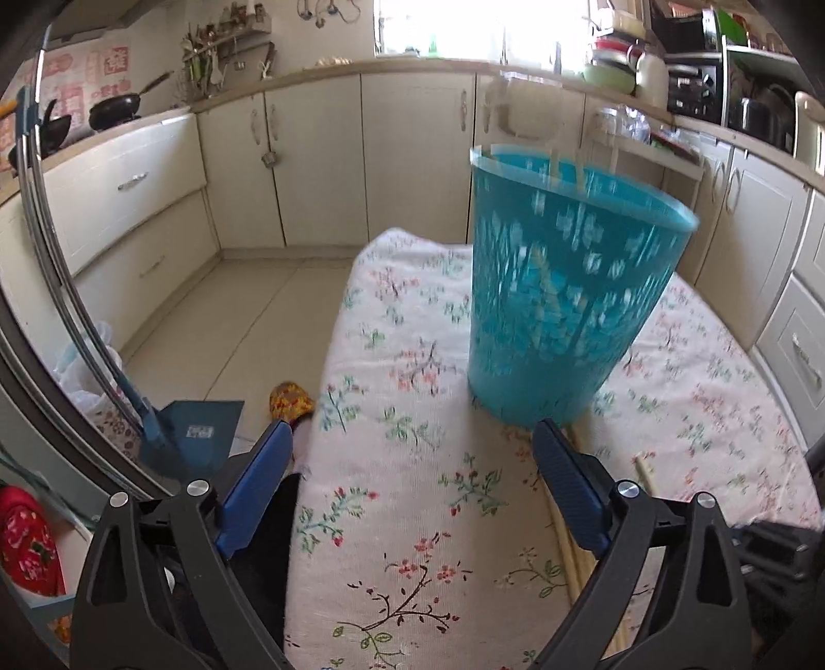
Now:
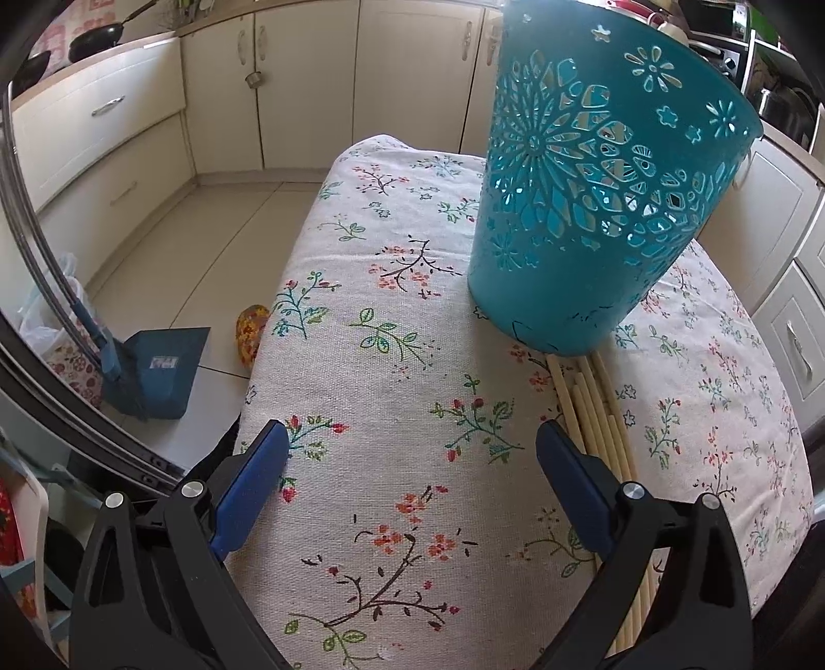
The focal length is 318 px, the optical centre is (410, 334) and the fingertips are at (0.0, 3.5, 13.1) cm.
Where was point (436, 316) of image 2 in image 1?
[442, 409]
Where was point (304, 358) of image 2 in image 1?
[345, 446]
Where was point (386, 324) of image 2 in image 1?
[404, 418]
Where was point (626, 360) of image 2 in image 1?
[603, 426]
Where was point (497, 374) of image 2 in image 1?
[489, 451]
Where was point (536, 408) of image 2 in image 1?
[519, 474]
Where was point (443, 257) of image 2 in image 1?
[447, 357]
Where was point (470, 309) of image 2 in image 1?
[469, 400]
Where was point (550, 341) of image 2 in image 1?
[531, 420]
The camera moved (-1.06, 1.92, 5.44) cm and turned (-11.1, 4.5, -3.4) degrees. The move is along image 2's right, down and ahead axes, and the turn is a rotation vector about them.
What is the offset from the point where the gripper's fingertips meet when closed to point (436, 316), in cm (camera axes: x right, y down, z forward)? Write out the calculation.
In image 1: (442, 409)
Lens distortion: small
Corrected for the turn = (442, 409) rotated by (11.1, -4.5, 3.4) degrees = (414, 347)
Shift in y = 347 - 316 = 31 px
Pixels from centre = 347 - 334 = 13 px
Depth = (focal length * move down - pixels from centre * move ahead) / shift = (318 * 1.92 - 13 * 5.44) / 31 = (610.56 - 70.72) / 31 = 539.84 / 31 = 17.4 cm
Right of the camera = (x - centre x) * depth / focal length = (436 - 410) * 17.4 / 318 = 1.4 cm
Down from the camera = (y - centre y) * depth / focal length = (316 - 334) * 17.4 / 318 = -1.0 cm
Offset = (right, down, depth) - fingertips = (1.4, -1.0, 17.4) - (0.0, 3.5, 13.1) = (1.4, -4.5, 4.3) cm
Between the fingers? no
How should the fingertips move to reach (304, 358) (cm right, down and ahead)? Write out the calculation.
In image 1: (345, 446)
Lens distortion: too large to triangulate
Estimated depth ≈ 14.0 cm
Right of the camera ≈ -4.9 cm
Down from the camera ≈ 1.1 cm
Offset = (right, down, depth) - fingertips = (-4.9, 1.1, 14.0) - (0.0, 3.5, 13.1) = (-4.9, -2.4, 0.9) cm
Between the fingers? no
